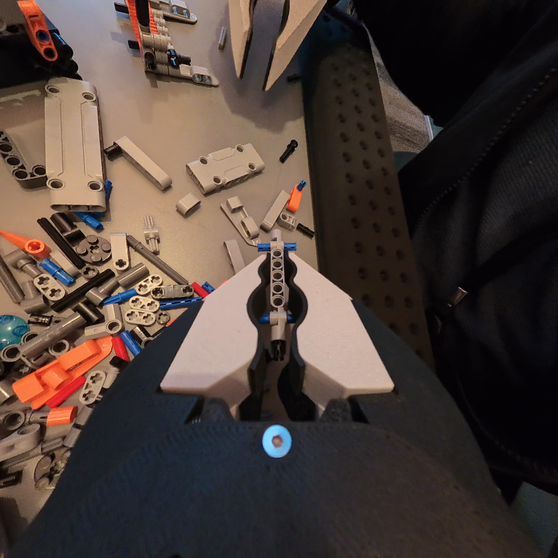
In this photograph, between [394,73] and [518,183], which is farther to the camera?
[394,73]

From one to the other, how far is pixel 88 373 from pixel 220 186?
13.7cm

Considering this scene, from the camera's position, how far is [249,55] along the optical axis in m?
0.220

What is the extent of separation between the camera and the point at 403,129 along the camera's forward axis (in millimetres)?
1658

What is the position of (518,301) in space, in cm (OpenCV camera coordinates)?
(18.4, 1.7, 17.9)

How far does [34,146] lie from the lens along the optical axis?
0.133 meters

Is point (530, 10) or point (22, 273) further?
point (530, 10)

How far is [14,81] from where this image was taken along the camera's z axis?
13.4 cm

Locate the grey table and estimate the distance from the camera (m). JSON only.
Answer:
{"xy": [181, 121], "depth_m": 0.175}

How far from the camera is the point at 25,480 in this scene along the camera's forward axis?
102 mm

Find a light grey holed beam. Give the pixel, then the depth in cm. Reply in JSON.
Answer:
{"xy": [277, 277], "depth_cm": 13.1}

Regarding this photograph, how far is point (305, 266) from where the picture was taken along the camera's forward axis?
116mm

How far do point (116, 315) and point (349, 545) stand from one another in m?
0.132

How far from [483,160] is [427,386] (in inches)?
9.05

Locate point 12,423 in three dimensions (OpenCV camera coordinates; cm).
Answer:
(-11.5, 6.2, 10.1)

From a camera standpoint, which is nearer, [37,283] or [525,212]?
[37,283]

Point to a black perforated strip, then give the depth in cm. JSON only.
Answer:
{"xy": [356, 181], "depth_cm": 20.7}

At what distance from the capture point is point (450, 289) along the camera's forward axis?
213 millimetres

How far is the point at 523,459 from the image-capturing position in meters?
0.143

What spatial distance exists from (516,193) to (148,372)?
0.860 feet
